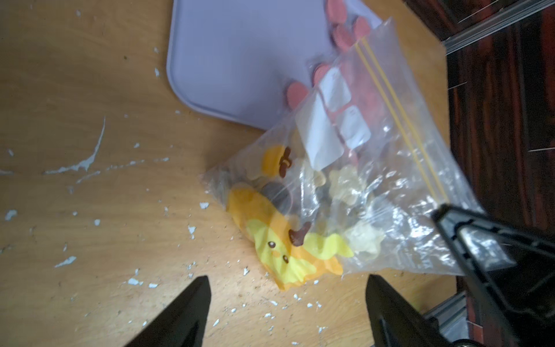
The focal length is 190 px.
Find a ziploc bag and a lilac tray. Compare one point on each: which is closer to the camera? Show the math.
Ziploc bag: at (332, 192), depth ≈ 14.3 cm
Lilac tray: at (243, 46), depth ≈ 23.9 cm
Comparison: 14.3 < 23.9
Closer to the camera: ziploc bag
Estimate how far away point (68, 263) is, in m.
0.15
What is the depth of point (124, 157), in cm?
17.6
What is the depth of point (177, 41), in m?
0.20
